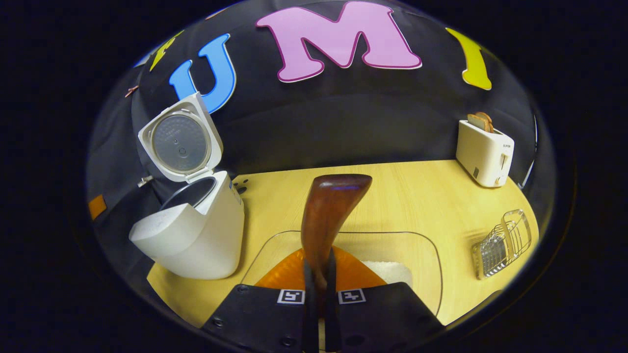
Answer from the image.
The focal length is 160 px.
camera range to the spot at pixel x=254, y=225 (inches): 15.3
distance from the spot at pixel x=327, y=208 to the spot at pixel x=370, y=82 (inches): 14.8
the spot at pixel x=370, y=82 camera distance (inches): 11.4
the spot at pixel x=198, y=188 camera depth (inches): 12.0
nearer the camera, the spot at pixel x=327, y=69 or the spot at pixel x=373, y=276: spot at pixel x=373, y=276
farther of the spot at pixel x=327, y=208 and the spot at pixel x=196, y=217: spot at pixel x=196, y=217
the spot at pixel x=198, y=188 ↔ the spot at pixel x=373, y=276 distance (inches): 15.5
Distance (the spot at pixel x=196, y=217, the spot at pixel x=254, y=225) (inches): 9.2
